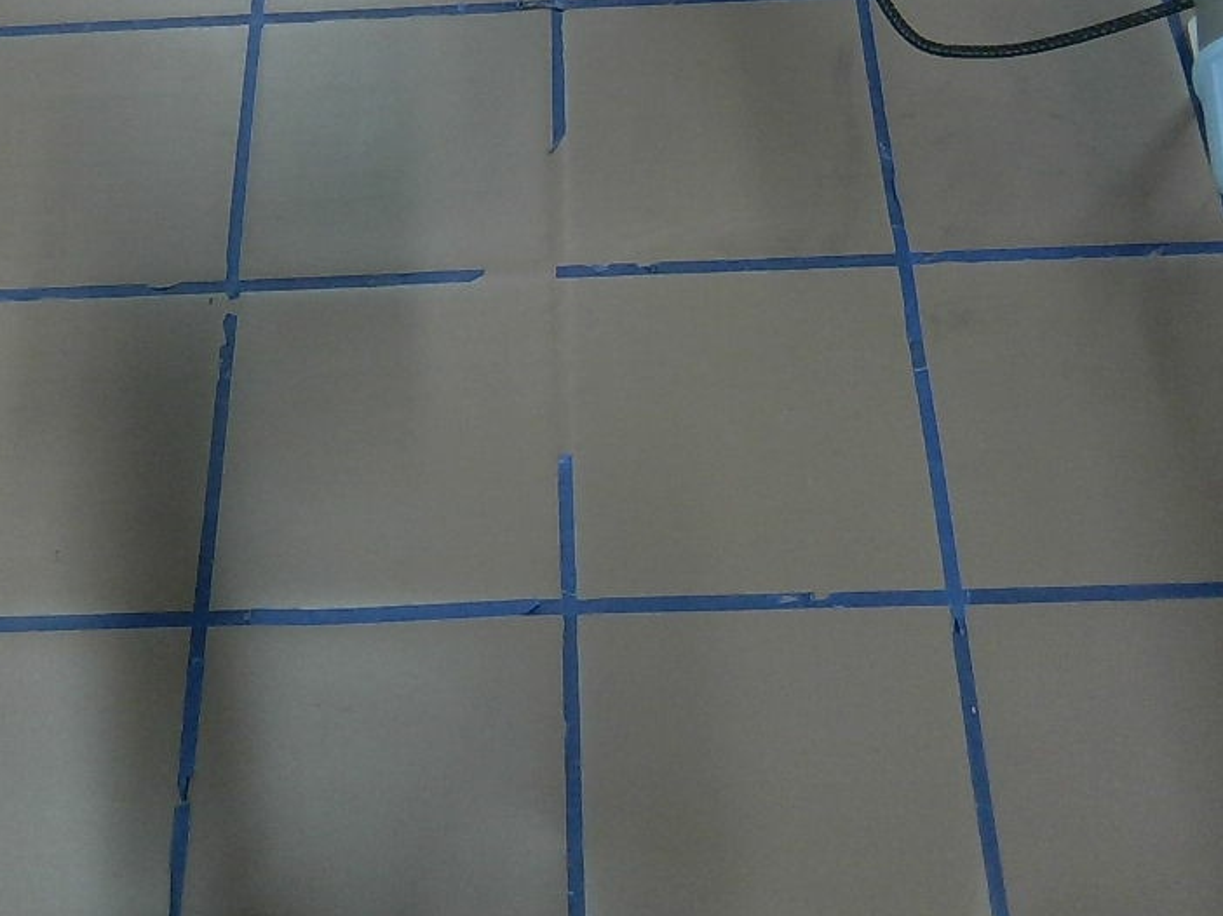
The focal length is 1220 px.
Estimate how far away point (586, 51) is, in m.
0.964
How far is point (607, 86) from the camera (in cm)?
94.8
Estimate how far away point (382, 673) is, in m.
0.776
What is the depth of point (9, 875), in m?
0.740
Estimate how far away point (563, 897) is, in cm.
71.6
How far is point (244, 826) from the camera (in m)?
0.743
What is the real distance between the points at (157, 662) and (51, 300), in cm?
28.4
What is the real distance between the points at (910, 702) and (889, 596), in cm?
6.5
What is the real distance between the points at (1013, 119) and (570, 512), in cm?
44.7
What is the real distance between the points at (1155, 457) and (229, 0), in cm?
77.5
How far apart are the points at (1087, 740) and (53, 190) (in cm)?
81.7
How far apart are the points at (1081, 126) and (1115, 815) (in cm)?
47.8
